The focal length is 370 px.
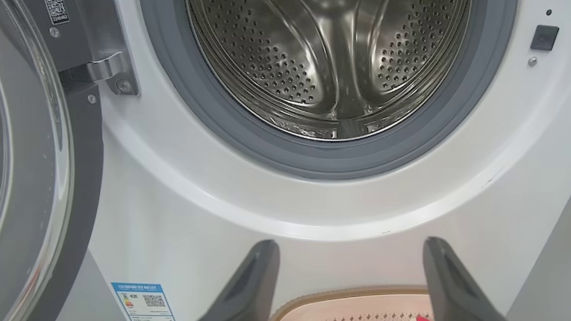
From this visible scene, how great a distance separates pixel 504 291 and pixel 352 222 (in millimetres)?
252

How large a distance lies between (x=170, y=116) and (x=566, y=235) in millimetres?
806

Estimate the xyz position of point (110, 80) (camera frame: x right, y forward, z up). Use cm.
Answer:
(-16.0, 37.3, 7.3)

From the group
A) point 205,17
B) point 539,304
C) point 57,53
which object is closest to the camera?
point 57,53

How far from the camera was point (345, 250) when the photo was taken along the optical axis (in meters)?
0.44

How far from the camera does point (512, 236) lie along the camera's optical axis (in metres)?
0.41

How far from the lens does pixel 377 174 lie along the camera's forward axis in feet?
1.33

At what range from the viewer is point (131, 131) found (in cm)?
40.0

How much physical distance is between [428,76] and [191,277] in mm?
378

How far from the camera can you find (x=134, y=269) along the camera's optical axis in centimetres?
48.2

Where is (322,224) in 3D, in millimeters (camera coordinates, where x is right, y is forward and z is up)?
(45, 441, -78)

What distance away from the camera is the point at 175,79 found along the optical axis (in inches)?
14.68

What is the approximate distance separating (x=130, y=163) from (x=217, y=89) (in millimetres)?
117

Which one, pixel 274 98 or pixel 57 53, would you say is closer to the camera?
pixel 57 53

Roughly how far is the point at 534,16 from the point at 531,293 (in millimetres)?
500

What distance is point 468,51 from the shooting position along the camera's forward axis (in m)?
0.34

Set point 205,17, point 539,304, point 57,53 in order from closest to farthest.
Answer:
point 57,53 < point 205,17 < point 539,304

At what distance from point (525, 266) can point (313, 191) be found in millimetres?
304

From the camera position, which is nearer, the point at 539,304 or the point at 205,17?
the point at 205,17

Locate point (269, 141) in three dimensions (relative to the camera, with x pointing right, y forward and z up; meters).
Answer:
(-0.016, 0.407, 0.020)

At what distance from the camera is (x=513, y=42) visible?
0.32 meters

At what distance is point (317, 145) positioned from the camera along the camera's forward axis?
41.6 centimetres

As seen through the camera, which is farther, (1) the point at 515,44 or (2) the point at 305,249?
(2) the point at 305,249
